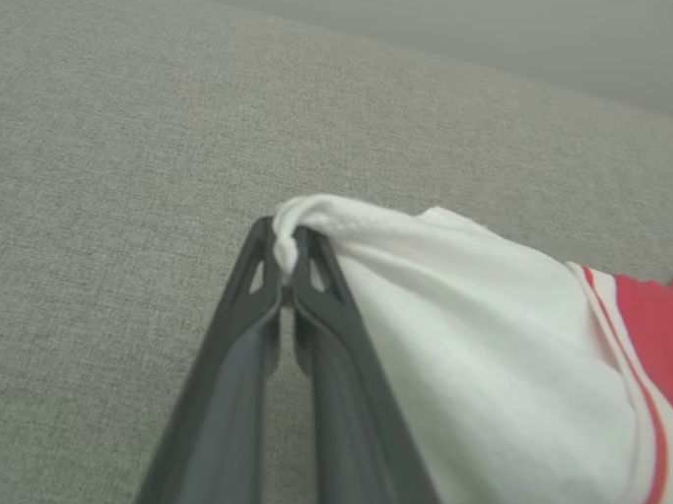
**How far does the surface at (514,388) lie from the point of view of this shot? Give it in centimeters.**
11.3 cm

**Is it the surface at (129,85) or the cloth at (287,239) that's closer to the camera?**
the cloth at (287,239)

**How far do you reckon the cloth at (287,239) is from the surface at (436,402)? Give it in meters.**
0.048 m

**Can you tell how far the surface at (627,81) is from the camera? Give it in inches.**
27.4 in

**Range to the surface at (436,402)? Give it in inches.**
4.3 in

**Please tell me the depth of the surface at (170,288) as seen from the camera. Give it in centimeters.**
18.3 cm

